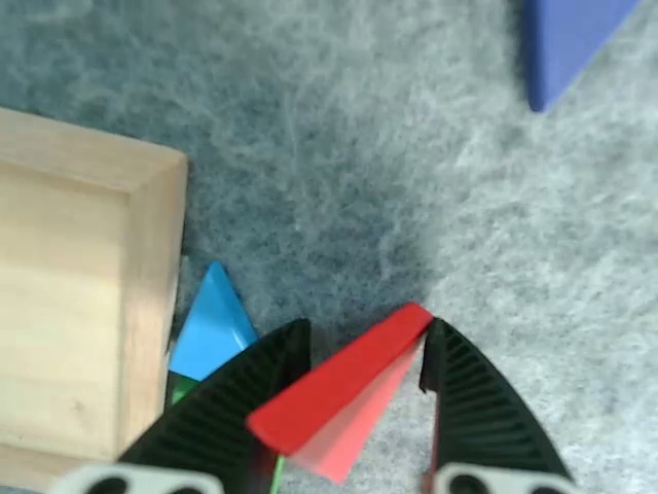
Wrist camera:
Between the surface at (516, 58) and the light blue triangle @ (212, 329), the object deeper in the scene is the light blue triangle @ (212, 329).
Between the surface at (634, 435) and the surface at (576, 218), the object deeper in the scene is the surface at (634, 435).
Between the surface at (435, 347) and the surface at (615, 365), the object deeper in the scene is the surface at (615, 365).
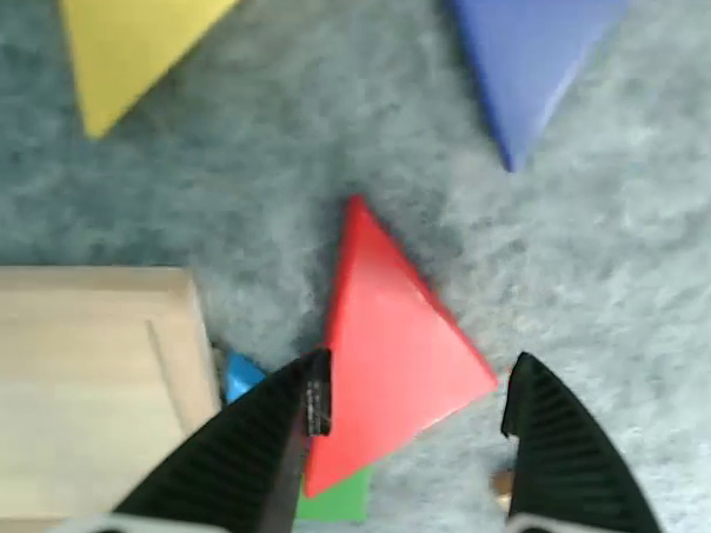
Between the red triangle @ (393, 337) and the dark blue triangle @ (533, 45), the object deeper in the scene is the red triangle.
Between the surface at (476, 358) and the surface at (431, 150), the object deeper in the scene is the surface at (476, 358).
